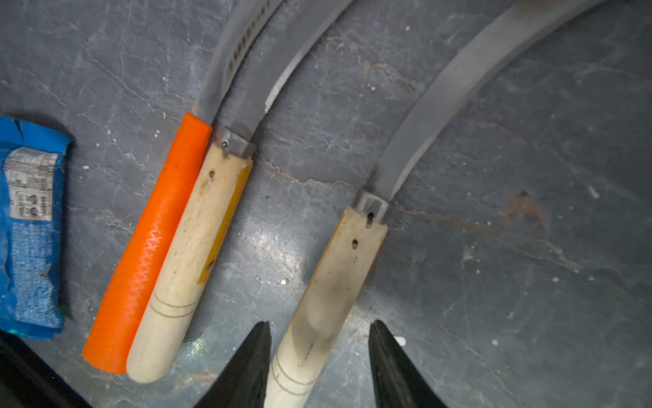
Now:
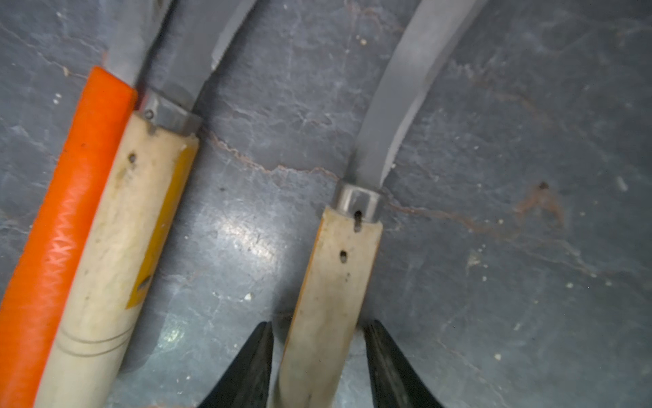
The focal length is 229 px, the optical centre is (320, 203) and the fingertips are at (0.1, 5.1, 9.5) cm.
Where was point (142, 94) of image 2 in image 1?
[214, 129]
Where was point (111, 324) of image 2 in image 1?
[187, 294]
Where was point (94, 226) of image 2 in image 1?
[182, 221]
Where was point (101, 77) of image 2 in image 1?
[190, 119]
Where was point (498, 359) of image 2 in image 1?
[496, 345]
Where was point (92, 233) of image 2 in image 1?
[181, 226]
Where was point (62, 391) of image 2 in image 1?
[151, 342]
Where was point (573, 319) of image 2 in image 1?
[561, 310]
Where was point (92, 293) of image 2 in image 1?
[178, 268]
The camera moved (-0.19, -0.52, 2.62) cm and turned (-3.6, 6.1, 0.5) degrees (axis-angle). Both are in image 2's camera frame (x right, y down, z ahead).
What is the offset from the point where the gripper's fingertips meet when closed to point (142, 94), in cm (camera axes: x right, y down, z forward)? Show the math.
Match in image 1: (214, 129)
Lens distortion: small
Corrected for the turn = (214, 129) rotated by (3.6, -6.1, -0.5) degrees = (179, 109)
Parallax in x = 179 - 142 = 37 px
Pixels from centre = 179 - 320 = -141 px
Depth = (focal length * move right - pixels from centre * move ahead) / parallax = (229 * (-0.19) - (-141) * 2.62) / 37 = (-43.51 - (-369.42)) / 37 = 325.91 / 37 = 8.8 cm
Right of the camera: about -6.9 cm
Down from the camera: about -3.9 cm
Offset = (right, down, depth) - fingertips = (-6.9, -3.9, 8.8) - (0.1, 5.1, 9.5) = (-7.0, -9.0, -0.7) cm
Between the fingers? no
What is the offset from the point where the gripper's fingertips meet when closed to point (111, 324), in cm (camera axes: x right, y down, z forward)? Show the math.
Match in image 1: (187, 294)
Lens distortion: small
Corrected for the turn = (187, 294) rotated by (3.6, -6.1, -0.5) degrees = (157, 285)
Parallax in x = 157 - 111 = 46 px
Pixels from centre = 157 - 320 = -163 px
Depth = (focal length * move right - pixels from centre * move ahead) / parallax = (229 * (-0.19) - (-163) * 2.62) / 46 = (-43.51 - (-427.06)) / 46 = 383.55 / 46 = 8.3 cm
Right of the camera: about -7.6 cm
Down from the camera: about 4.1 cm
Offset = (right, down, depth) - fingertips = (-7.6, 4.1, 8.3) - (0.1, 5.1, 9.5) = (-7.7, -1.0, -1.2) cm
Between the fingers? no
